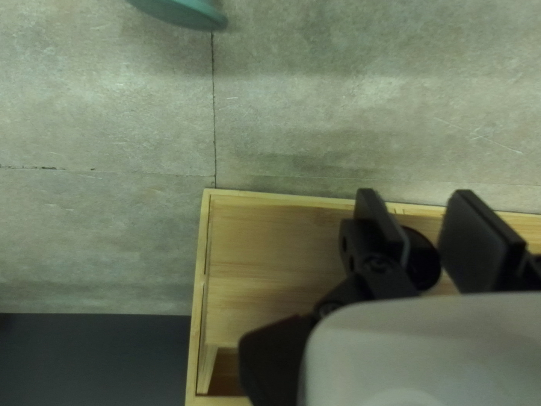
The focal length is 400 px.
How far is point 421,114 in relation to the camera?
274 mm

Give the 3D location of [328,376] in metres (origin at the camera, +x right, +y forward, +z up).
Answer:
(0.010, 0.070, -0.030)

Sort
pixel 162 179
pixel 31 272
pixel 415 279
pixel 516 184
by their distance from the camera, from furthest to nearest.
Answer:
1. pixel 31 272
2. pixel 516 184
3. pixel 162 179
4. pixel 415 279

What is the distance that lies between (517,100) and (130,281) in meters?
0.41

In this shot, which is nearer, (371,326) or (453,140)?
(371,326)

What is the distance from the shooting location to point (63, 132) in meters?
0.27

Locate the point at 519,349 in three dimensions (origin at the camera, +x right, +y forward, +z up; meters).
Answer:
(0.043, 0.072, -0.026)

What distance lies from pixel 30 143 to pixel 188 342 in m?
0.38

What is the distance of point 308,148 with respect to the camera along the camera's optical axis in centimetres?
29.6

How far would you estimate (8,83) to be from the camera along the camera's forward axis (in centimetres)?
24.0

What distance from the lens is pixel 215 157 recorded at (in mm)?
300

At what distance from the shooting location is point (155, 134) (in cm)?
27.8

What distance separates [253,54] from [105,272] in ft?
1.07

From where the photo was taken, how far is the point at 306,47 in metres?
0.23

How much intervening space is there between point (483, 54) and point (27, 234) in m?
0.40

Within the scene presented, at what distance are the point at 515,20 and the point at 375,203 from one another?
0.16 metres

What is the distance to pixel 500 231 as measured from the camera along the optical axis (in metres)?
0.13

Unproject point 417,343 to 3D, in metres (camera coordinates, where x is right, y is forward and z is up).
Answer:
(0.026, 0.073, -0.025)

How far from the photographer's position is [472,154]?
1.012 ft

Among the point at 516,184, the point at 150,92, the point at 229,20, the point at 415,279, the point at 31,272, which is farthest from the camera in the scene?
the point at 31,272

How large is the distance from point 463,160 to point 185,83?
0.701 feet

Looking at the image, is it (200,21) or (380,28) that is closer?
(200,21)

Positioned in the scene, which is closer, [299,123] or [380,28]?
[380,28]
